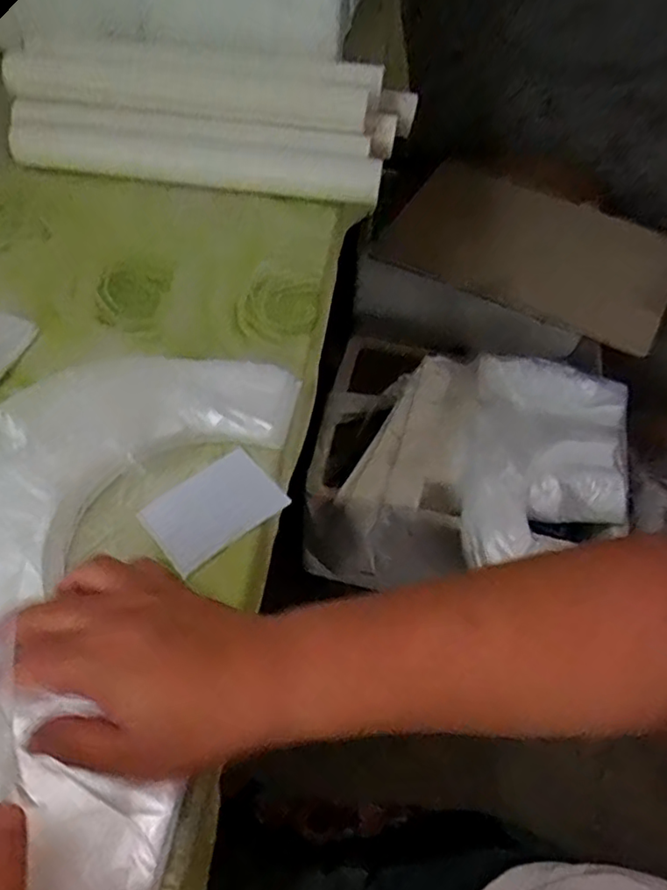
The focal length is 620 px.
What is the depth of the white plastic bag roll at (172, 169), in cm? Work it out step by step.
Opposite edges: (8, 143), (379, 183)
True size ≈ 35.9 cm
Size in pixels = sqrt((379 - 8)^2 + (183 - 143)^2) = 373 px
Depth = focal length * true size / size in pixels = 620 * 35.9 / 373 = 59.7 cm
